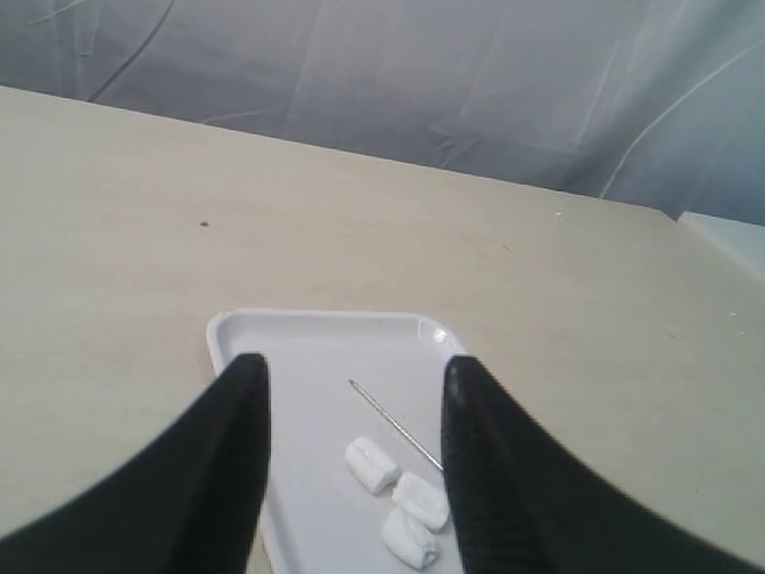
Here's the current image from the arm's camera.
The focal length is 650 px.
the tray @ x=320, y=520 left/right of gripper - left
gripper approach distance the rod @ x=352, y=382 - 10.1 in
tool-frame up/down offset to the tray @ x=320, y=520 - down by 7.0 in
tool tip to the tray @ x=320, y=520 along axis - 6.0 in
